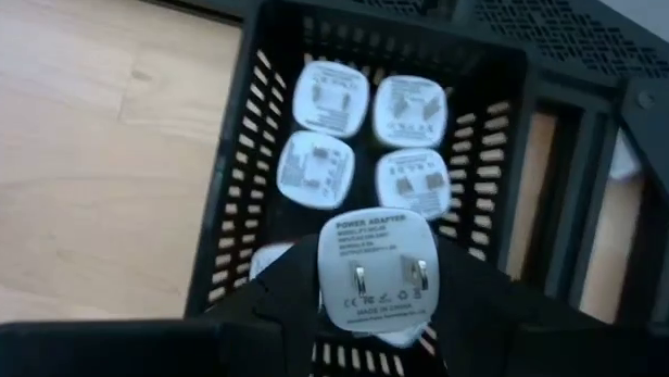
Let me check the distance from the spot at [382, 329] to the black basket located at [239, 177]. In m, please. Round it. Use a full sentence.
The straight-line distance between the spot at [382, 329] and the black basket located at [239, 177] is 0.09 meters.
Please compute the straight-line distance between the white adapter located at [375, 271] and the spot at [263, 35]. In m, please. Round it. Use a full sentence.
The actual distance between the white adapter located at [375, 271] and the spot at [263, 35] is close to 0.10 meters.
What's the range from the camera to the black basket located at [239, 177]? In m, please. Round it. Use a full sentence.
In camera coordinates, the black basket located at [239, 177] has a depth of 0.15 meters.
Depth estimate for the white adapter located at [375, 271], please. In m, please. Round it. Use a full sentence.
The z-distance from the camera to the white adapter located at [375, 271] is 0.09 meters.
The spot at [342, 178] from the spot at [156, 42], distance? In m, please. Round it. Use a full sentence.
The distance of the spot at [342, 178] from the spot at [156, 42] is about 0.13 meters.
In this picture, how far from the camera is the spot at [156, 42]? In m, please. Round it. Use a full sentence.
The camera sees the spot at [156, 42] at a depth of 0.19 meters.
